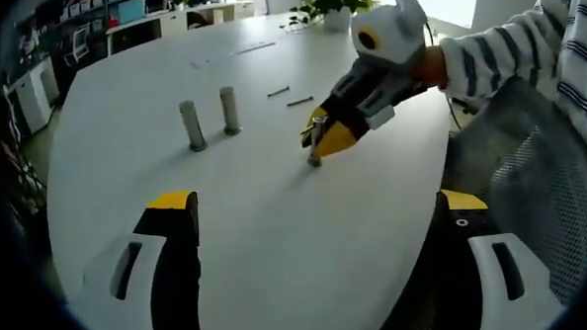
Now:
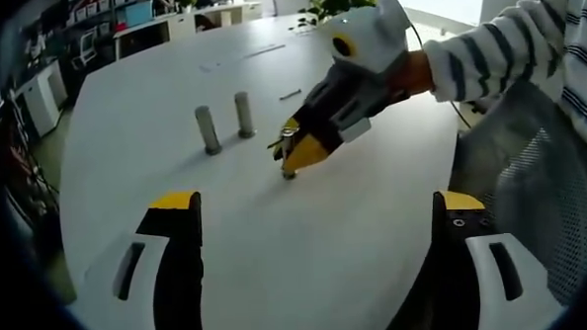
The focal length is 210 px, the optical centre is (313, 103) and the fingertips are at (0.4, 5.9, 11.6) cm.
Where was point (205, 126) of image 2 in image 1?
[189, 122]
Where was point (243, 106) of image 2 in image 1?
[229, 101]
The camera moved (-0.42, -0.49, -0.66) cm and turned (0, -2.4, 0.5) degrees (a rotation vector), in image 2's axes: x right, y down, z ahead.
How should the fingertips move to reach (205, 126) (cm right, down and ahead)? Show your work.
Match in image 1: (189, 122)
Lens distortion: too large to triangulate
Estimated depth ≈ 23.3 cm
Right of the camera ≈ -13.3 cm
Down from the camera ≈ 2.9 cm
From the fingertips = (right, down, depth) - fingertips = (-13.3, 2.9, 23.3) - (0.4, 5.9, 11.6) = (-13.7, -3.0, 11.7) cm
Between the fingers? no
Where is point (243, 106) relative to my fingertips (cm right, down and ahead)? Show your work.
Match in image 1: (229, 101)
Lens distortion: small
Without the rotation = (229, 101) rotated by (0, 2.4, -0.5) degrees = (239, 102)
Disparity in x = 239 - 243 = -4 px, too small to triangulate
Estimated depth ≈ 26.4 cm
Right of the camera ≈ -9.1 cm
Down from the camera ≈ 0.4 cm
From the fingertips = (right, down, depth) - fingertips = (-9.1, 0.4, 26.4) - (0.4, 5.9, 11.6) = (-9.5, -5.5, 14.8) cm
Between the fingers? no
